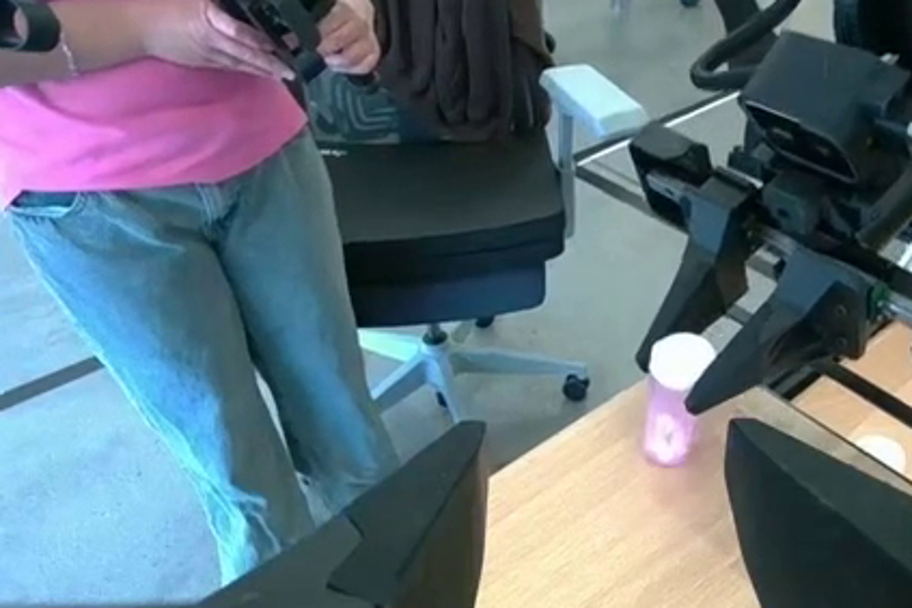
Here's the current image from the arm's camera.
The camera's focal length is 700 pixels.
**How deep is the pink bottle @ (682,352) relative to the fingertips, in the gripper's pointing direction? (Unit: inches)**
6.8 in

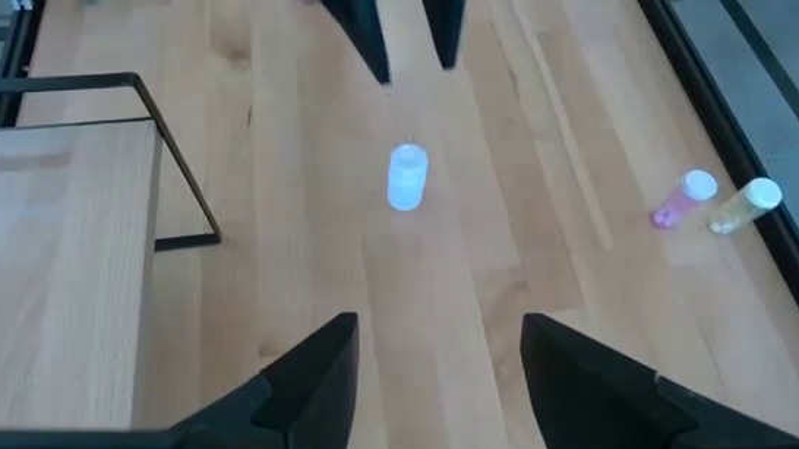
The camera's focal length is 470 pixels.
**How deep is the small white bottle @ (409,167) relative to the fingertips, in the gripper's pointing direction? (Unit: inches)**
11.9 in

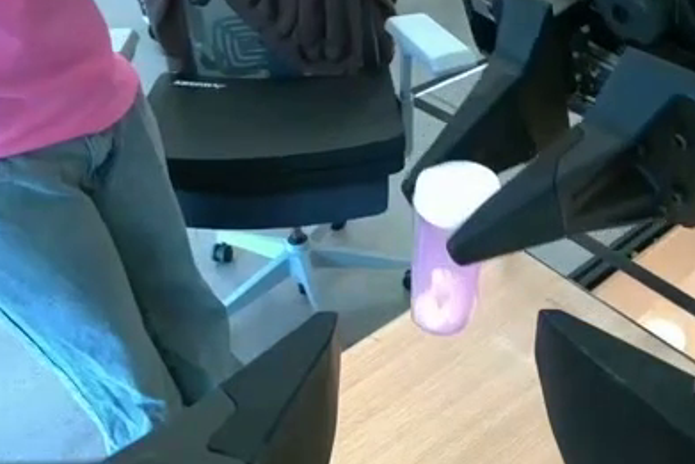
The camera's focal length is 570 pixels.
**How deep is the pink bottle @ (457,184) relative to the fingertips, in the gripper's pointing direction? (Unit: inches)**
3.0 in

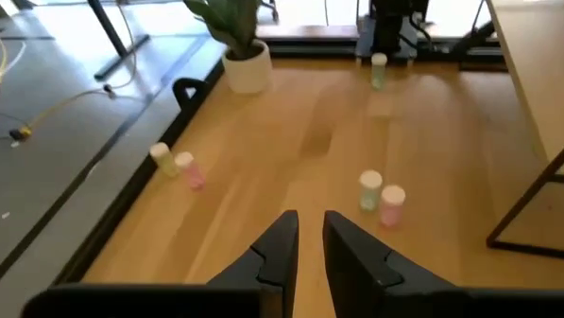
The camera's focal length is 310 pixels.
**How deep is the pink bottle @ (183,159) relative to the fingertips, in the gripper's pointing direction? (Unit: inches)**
13.3 in

